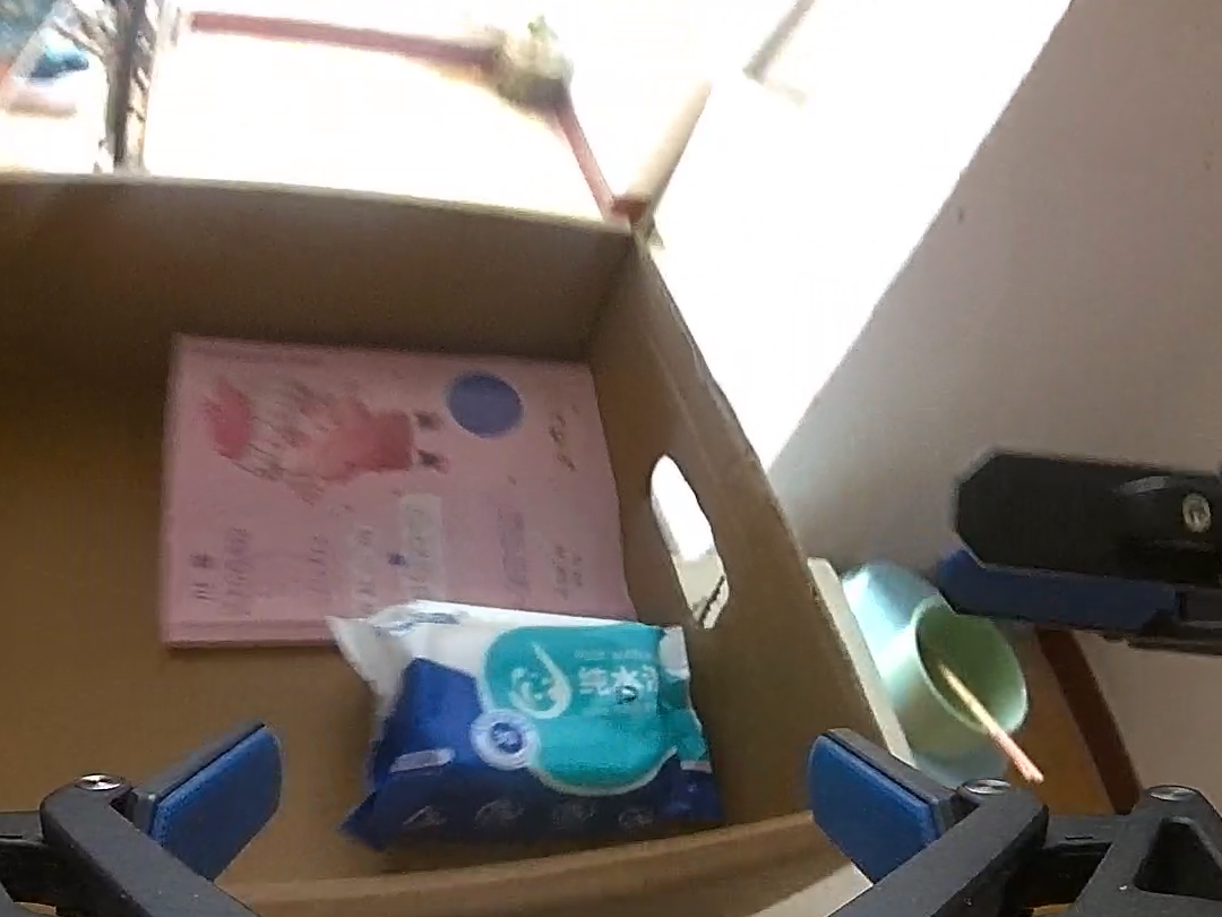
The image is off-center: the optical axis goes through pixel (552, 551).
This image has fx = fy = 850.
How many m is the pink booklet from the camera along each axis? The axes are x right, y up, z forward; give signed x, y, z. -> (-0.067, 0.014, 0.307)
